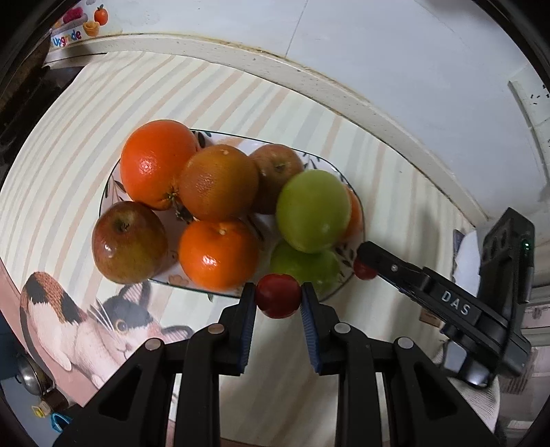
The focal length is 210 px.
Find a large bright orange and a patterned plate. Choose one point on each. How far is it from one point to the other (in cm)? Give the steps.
Large bright orange: at (218, 253), depth ≈ 14.2 cm
Patterned plate: at (264, 227), depth ≈ 20.9 cm
Gap in the image plane ≈ 3.4 cm
Depth gap = 20.9 - 14.2 = 6.7 cm
Distance = √(gap in the image plane² + depth gap²) = √(3.4² + 6.7²) = 7.5 cm
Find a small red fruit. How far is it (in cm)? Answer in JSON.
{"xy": [277, 297], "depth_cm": 10.9}
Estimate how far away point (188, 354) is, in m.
0.057
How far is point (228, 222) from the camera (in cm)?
15.1
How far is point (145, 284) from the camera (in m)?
0.174
